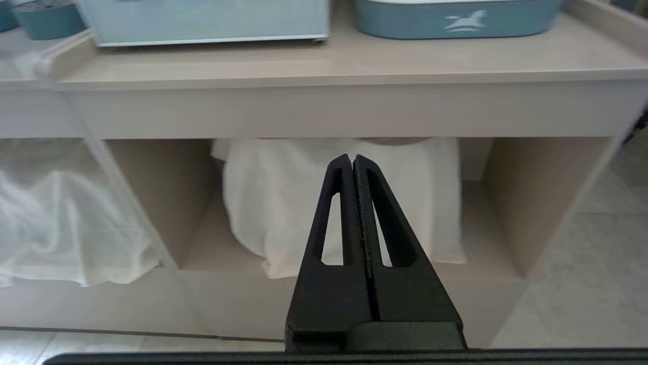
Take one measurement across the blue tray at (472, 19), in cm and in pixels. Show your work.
Actual span ≈ 31.0 cm
Edges: (356, 19), (554, 19)
Span in pixels = 554 − 356 = 198 px
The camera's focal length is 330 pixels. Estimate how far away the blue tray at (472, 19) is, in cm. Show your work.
Depth = focal length × actual span / span in pixels = 330 × 31.0 / 198 = 51.7 cm
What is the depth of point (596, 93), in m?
0.437
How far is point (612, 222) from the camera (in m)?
1.284
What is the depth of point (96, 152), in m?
0.577
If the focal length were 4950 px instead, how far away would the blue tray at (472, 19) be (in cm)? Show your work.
Depth = focal length × actual span / span in pixels = 4950 × 31.0 / 198 = 775.0 cm
